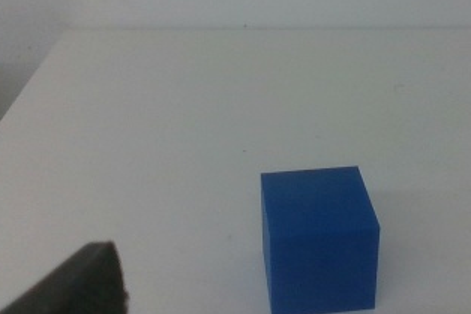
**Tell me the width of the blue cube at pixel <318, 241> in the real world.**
About 5.3 cm.

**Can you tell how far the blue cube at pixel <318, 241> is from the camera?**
About 30.7 cm.

